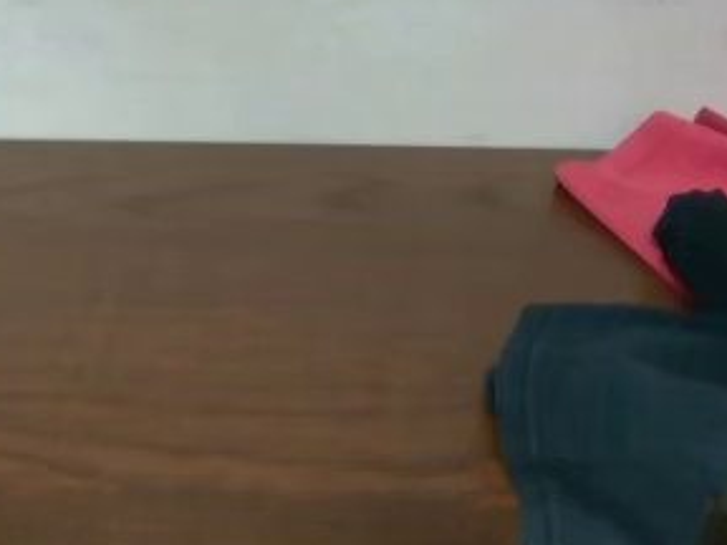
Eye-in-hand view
The photo places the point at column 675, row 387 at a depth of 0.305 m.
The real-world distance between the point at column 675, row 387 and the point at column 465, row 268 is approximately 0.184 m.
Subtracting the depth of the point at column 46, row 442 from that of the point at column 685, row 203 gives 0.139 m.
The point at column 271, row 268 lies at roughly 0.465 m from the camera.
The distance from the point at column 271, row 268 to the point at column 685, row 203 is 0.235 m.
The scene depth at the point at column 465, row 268 is 0.476 m.
From the lens, the point at column 76, row 526 is about 0.303 m away.
Relative to the camera, the point at column 291, row 172 sits at a depth of 0.574 m.
